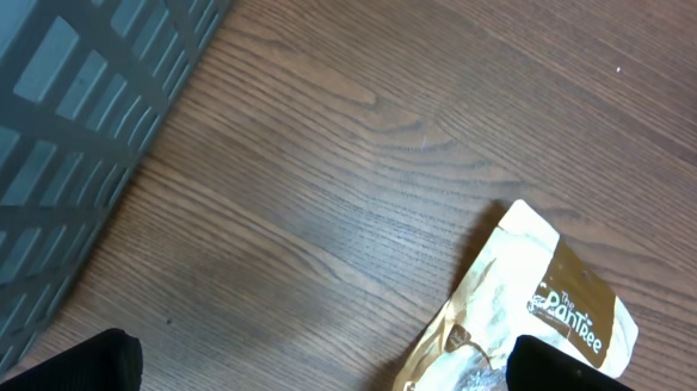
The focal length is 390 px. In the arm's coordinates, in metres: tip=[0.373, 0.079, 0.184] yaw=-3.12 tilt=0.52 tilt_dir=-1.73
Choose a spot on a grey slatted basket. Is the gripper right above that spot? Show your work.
Grey slatted basket: at (18, 107)
Where the gripper would land: (293, 274)
Gap right in the image ≈ -0.093 m
Gap up in the image ≈ 0.067 m
Image right, in the arm's axes = (cos(yaw), sin(yaw)) = (cos(-3.12), sin(-3.12)) = (-1.000, -0.022)
Image up, in the arm's axes = (-sin(yaw), cos(yaw)) = (0.022, -1.000)
Move = gap right · image right + gap up · image up = -0.093 · (-1.000, -0.022) + 0.067 · (0.022, -1.000) = (0.094, -0.065) m
Target = tip + move = (0.373, 0.079) + (0.094, -0.065) = (0.467, 0.014) m
Length of the move = √(0.094² + (-0.065)²) = 0.114 m
Lined up (within 0.02 m)? 0.114 ≥ 0.02, so no
